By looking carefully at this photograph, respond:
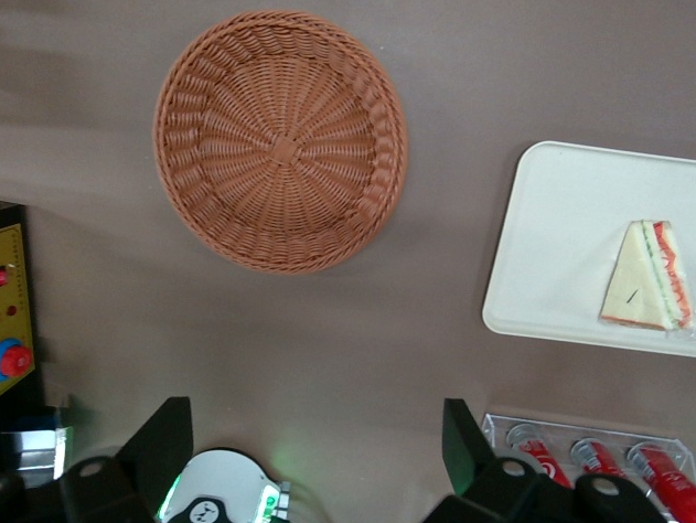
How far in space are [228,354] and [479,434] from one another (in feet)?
1.884

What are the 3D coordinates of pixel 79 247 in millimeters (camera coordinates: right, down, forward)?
(-375, -19, 599)

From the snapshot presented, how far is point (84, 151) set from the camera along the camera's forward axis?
1.825ft

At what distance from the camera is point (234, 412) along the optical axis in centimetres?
67.7

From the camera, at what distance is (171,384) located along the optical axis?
66.6cm

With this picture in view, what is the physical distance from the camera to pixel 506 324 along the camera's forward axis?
1.990ft

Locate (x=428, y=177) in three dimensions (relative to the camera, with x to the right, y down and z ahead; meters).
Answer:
(0.103, -0.108, 0.548)

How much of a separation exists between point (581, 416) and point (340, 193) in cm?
50.9

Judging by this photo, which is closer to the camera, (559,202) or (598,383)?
(559,202)

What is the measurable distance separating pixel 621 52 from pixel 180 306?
25.68 inches

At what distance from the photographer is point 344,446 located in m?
0.691

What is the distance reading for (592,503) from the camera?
0.293ft

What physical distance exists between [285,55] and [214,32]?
8.0 centimetres

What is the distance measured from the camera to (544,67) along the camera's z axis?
50.2 centimetres

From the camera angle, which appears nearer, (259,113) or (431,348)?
(259,113)

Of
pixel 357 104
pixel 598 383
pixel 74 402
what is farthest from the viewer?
pixel 74 402

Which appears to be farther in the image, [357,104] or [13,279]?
[13,279]

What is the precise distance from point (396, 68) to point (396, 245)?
0.717 ft

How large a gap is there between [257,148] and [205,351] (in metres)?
0.314

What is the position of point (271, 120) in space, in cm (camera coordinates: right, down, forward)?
(-9.2, -17.1, 52.3)

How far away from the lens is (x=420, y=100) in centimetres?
51.9

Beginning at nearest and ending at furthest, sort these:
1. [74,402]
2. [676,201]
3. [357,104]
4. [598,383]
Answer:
[357,104] → [676,201] → [598,383] → [74,402]

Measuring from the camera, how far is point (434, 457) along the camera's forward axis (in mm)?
691
